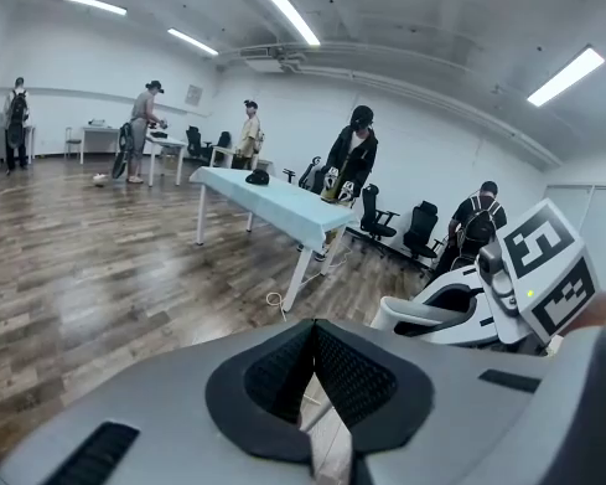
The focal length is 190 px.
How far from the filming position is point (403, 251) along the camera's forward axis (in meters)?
3.235

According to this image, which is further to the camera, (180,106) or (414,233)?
(180,106)

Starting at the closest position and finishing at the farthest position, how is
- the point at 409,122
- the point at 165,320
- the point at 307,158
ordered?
the point at 165,320
the point at 409,122
the point at 307,158

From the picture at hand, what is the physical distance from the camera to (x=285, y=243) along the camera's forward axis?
2373 millimetres

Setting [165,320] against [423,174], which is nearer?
[165,320]

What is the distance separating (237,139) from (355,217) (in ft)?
14.041

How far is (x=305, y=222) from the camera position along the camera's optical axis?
1.073m

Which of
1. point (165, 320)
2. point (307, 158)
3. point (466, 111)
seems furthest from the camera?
point (307, 158)

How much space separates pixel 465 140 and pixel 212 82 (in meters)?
6.532

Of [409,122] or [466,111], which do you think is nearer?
[466,111]

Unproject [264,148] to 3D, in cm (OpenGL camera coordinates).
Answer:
(-92.7, 221.1, -405.6)

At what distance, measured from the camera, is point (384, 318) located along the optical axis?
17.3 centimetres

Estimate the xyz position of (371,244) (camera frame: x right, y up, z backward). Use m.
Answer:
(1.270, -0.056, -3.356)

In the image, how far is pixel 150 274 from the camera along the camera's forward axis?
3.923ft

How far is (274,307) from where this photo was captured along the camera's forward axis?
1.397m

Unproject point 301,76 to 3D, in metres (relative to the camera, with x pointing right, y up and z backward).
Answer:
(-0.074, 3.694, -3.274)

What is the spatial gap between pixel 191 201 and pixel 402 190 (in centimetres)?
350.4

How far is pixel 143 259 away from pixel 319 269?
1.670m

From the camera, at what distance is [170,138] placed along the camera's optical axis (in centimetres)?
267.2

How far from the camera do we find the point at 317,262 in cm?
218.5

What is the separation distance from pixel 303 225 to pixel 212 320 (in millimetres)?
840

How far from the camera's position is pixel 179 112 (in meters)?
3.970

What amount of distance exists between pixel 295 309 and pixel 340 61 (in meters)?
4.320
